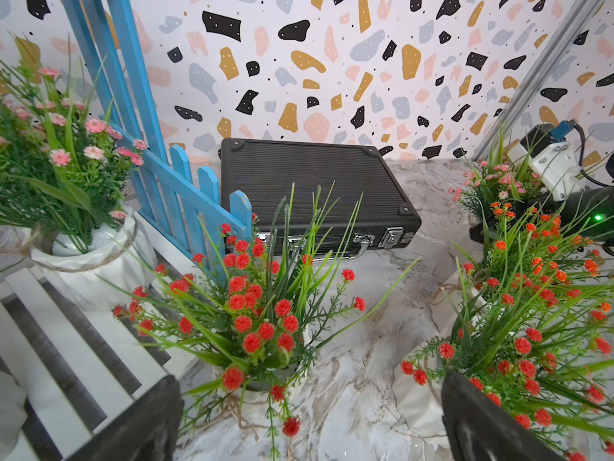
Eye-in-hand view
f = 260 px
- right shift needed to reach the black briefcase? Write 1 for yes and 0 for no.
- 0
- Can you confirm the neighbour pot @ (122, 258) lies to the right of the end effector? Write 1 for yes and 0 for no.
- 0
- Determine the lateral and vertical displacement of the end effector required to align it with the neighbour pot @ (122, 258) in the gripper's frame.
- left 17.7 cm and down 3.6 cm
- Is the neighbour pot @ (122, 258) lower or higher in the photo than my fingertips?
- higher
